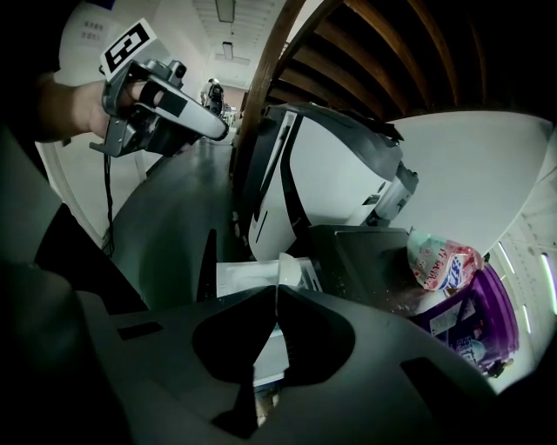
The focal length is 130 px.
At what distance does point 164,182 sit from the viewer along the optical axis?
1.311 metres

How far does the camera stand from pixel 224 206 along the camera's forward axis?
134.5 centimetres

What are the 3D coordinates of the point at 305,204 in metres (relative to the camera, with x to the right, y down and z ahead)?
(0.104, -0.062, 0.469)

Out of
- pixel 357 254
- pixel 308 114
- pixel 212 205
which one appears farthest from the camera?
pixel 212 205

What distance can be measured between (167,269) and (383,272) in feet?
3.809

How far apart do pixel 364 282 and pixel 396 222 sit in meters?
1.326

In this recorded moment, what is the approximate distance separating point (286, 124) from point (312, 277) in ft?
1.740

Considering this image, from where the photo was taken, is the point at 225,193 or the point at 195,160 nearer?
the point at 225,193

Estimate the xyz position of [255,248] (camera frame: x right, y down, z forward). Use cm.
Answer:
(-12.8, 16.0, 77.7)

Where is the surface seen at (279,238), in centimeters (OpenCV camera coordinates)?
(1.5, 7.9, 60.4)

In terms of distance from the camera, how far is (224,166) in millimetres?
1947

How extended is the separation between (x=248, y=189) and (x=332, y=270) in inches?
29.01

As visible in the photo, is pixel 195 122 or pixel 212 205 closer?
pixel 195 122

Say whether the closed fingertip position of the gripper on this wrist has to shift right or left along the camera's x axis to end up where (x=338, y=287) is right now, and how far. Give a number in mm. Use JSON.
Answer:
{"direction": "right", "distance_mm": 89}

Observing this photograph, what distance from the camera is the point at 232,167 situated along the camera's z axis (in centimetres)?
165.8

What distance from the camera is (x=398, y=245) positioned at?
301 millimetres

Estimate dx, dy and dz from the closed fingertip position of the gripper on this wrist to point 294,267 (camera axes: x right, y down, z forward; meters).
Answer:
(0.026, -0.004, 0.028)

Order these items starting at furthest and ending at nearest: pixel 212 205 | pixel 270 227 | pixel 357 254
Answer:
pixel 212 205 → pixel 270 227 → pixel 357 254

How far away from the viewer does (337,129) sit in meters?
0.319

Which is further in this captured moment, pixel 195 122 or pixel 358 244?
pixel 358 244

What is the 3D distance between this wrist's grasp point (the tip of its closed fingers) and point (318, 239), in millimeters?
127

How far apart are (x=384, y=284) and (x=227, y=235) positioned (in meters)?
1.130

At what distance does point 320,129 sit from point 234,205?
1210 millimetres

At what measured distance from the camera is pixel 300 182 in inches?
18.00

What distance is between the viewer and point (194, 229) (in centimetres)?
104.8

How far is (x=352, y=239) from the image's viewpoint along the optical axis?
0.239 m

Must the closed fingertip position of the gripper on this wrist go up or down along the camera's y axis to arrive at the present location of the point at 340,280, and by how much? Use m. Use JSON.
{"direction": "down", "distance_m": 0.029}
